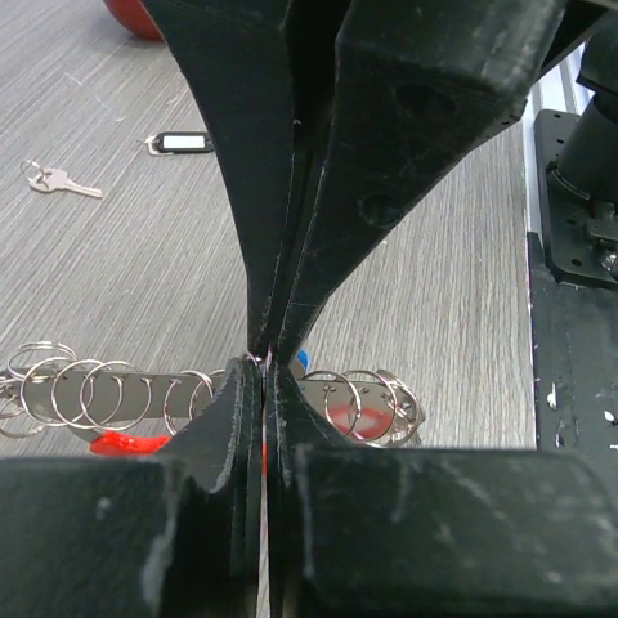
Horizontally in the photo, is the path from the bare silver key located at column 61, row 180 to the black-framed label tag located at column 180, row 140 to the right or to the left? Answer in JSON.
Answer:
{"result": "right"}
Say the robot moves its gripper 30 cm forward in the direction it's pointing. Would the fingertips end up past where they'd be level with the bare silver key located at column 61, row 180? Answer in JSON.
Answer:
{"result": true}
